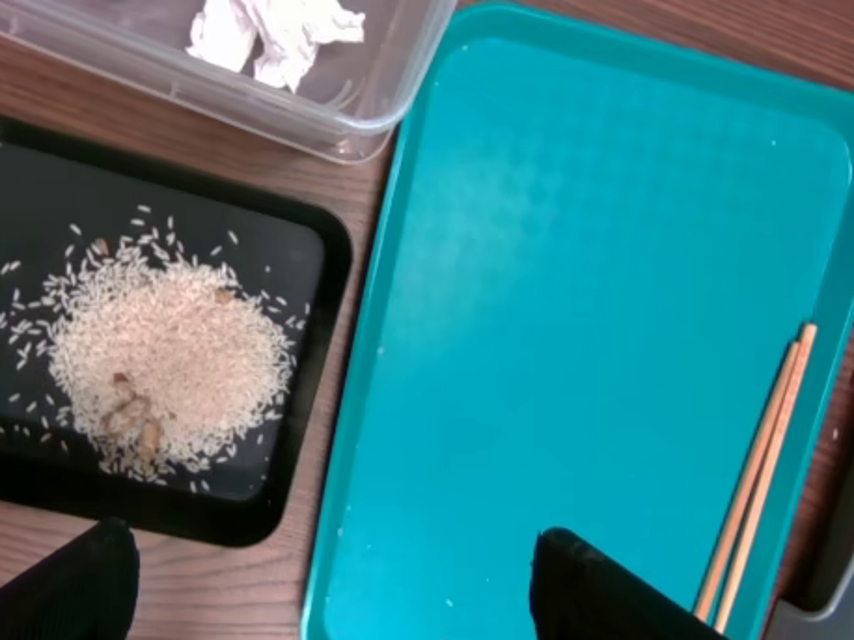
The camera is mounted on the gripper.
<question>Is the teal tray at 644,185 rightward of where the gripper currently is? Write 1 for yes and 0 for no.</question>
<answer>1</answer>
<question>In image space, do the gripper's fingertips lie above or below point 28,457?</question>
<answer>below</answer>
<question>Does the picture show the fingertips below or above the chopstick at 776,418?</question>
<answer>below</answer>
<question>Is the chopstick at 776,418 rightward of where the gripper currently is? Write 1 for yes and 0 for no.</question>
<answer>1</answer>
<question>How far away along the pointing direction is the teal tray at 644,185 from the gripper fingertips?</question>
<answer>29cm</answer>
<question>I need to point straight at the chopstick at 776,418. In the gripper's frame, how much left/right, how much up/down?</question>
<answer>right by 29cm, down by 15cm</answer>
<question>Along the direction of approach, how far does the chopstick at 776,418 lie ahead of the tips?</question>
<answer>26cm</answer>
